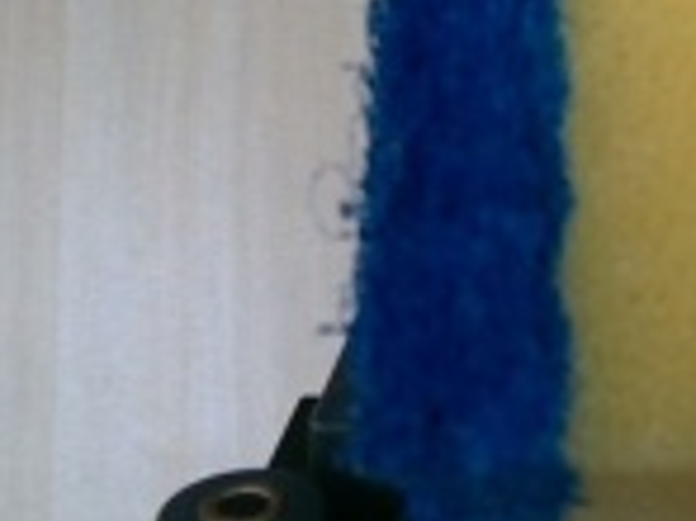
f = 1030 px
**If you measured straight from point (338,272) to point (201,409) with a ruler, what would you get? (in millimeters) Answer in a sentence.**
The estimated distance from point (201,409) to point (338,272) is 43 mm.

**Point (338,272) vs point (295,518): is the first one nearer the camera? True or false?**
false

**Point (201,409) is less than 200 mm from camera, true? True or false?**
false

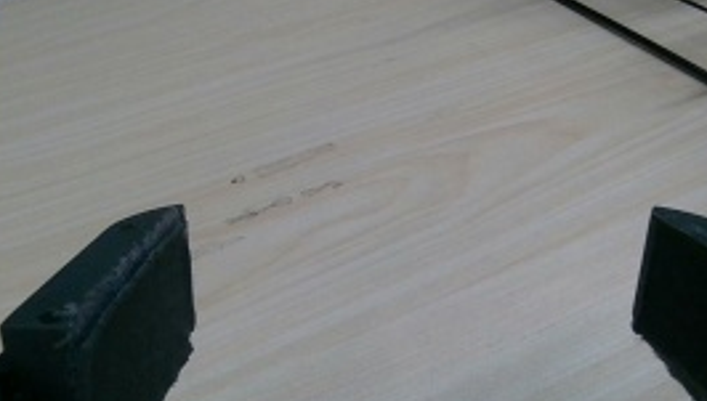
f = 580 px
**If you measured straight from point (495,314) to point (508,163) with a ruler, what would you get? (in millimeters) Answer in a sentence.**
The estimated distance from point (508,163) to point (495,314) is 81 mm.

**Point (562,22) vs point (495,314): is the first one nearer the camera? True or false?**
false

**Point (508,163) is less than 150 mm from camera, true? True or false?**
false

